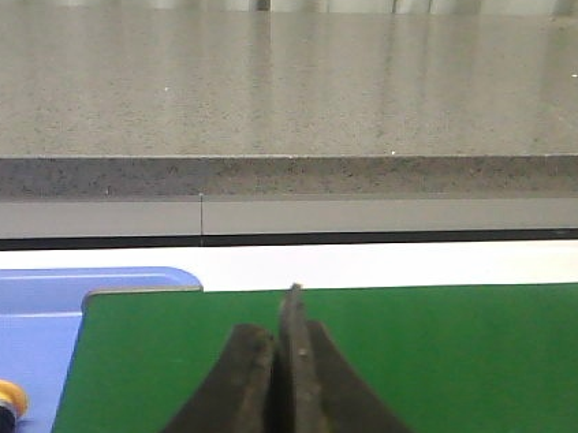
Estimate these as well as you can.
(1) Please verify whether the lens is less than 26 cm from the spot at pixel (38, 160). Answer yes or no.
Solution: No
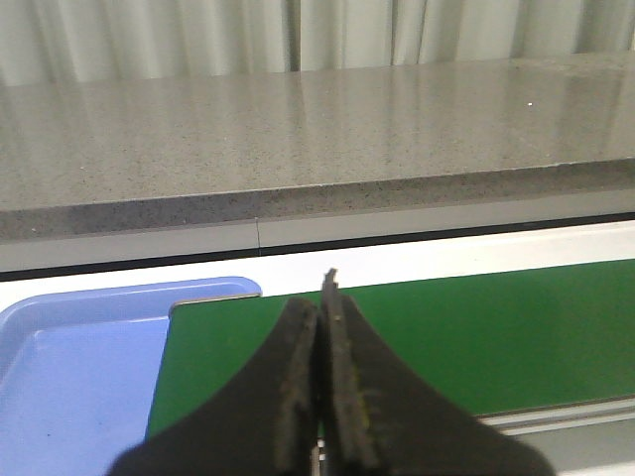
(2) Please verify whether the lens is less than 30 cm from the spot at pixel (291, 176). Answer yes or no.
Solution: No
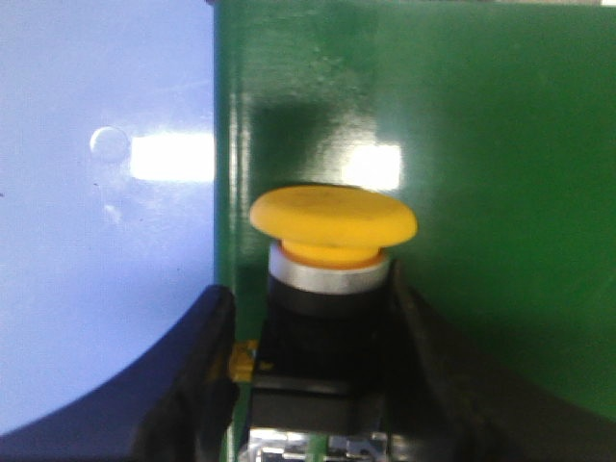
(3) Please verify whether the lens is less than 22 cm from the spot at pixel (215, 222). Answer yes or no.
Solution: Yes
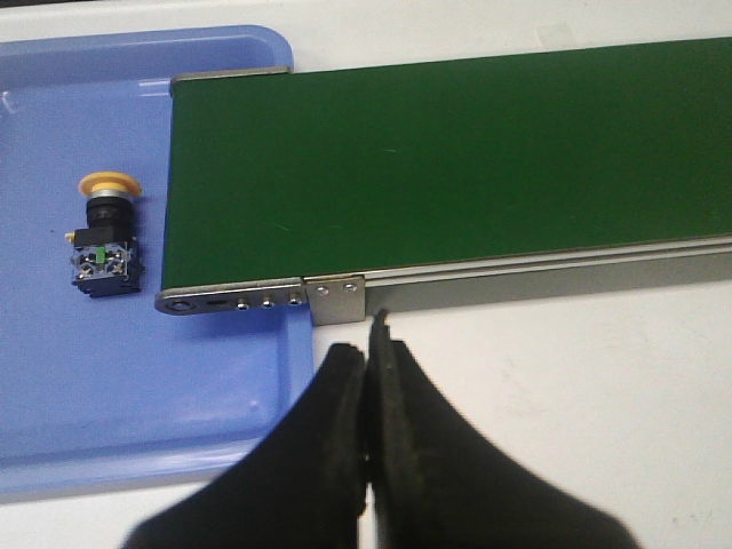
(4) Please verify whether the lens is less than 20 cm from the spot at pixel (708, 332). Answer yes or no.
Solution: No
